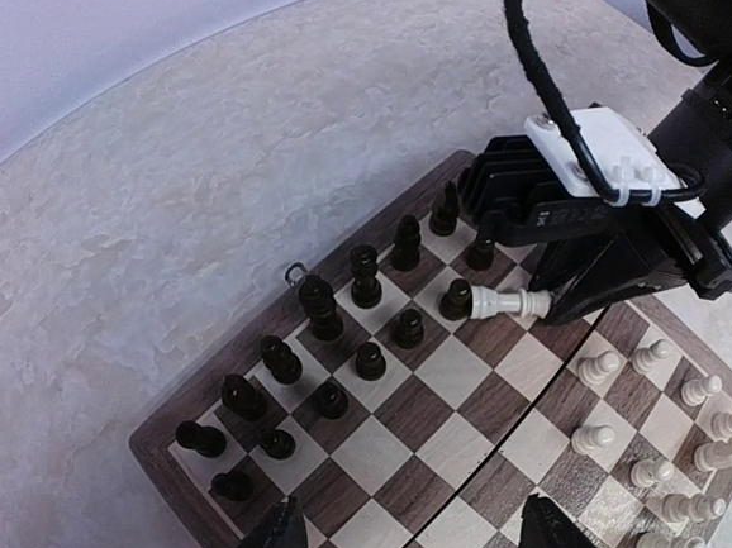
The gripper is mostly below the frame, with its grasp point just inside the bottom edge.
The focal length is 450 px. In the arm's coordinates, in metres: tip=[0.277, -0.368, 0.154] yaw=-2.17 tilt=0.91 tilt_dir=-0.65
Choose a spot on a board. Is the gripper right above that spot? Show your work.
Board: at (412, 486)
Where the gripper would land: (396, 512)
Offset right in the image ≈ 0.008 m
Offset up in the image ≈ 0.014 m
Image right, in the arm's axes = (cos(yaw), sin(yaw)) = (cos(-2.17), sin(-2.17)) = (-0.564, -0.826)
Image up, in the arm's axes = (-sin(yaw), cos(yaw)) = (0.826, -0.564)
Move = offset right * image right + offset up * image up = 0.008 * (-0.564, -0.826) + 0.014 * (0.826, -0.564) = (0.007, -0.015) m
Goal = tip + move = (0.277, -0.368) + (0.007, -0.015) = (0.284, -0.383) m
Length of the move = sqrt(0.007^2 + (-0.015)^2) = 0.017 m
Lined up (within 0.02 m)? 0.017 < 0.02, so yes
